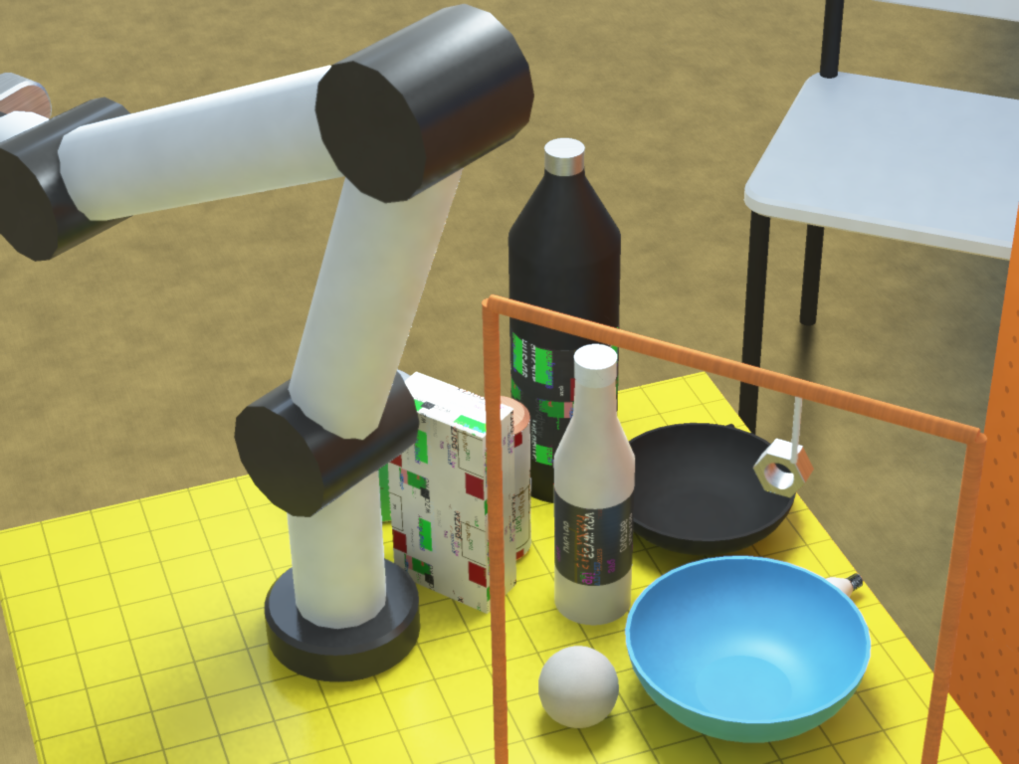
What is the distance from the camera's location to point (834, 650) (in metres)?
1.515

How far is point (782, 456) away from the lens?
108.3 cm

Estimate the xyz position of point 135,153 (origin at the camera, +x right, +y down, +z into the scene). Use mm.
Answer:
(-251, -154, 1379)

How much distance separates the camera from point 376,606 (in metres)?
1.532

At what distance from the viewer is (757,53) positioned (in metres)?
4.237

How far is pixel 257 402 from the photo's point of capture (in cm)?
142.4

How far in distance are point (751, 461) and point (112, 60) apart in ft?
9.348

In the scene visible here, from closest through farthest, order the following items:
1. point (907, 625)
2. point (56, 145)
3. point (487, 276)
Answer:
point (56, 145) < point (907, 625) < point (487, 276)

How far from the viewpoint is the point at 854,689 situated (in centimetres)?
144.0

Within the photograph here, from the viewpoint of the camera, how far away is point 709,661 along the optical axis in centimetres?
153.5

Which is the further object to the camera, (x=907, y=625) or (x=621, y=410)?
(x=907, y=625)

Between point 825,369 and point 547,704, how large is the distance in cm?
193.5

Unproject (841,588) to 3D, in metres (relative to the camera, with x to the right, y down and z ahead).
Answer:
(0.254, 0.158, 1.571)

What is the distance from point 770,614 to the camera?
1552 millimetres

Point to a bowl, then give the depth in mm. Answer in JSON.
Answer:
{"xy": [703, 489], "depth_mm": 1701}

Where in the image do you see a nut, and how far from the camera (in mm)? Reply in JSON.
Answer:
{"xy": [777, 477], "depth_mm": 1101}

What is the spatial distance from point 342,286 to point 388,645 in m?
0.333

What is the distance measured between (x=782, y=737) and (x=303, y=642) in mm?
358

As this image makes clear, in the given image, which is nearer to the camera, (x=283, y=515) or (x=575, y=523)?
(x=575, y=523)
